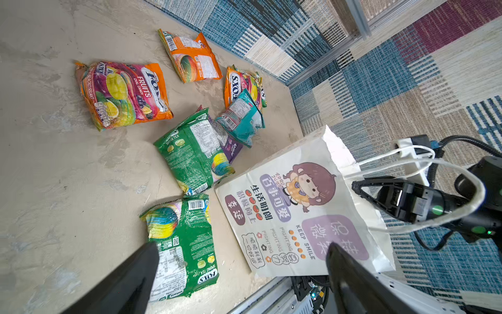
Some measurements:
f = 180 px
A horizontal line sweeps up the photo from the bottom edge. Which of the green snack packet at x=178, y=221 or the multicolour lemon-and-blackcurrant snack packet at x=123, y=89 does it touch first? The green snack packet.
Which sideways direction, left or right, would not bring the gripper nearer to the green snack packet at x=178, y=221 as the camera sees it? Right.
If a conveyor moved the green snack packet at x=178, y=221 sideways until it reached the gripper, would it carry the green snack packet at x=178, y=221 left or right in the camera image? Right.
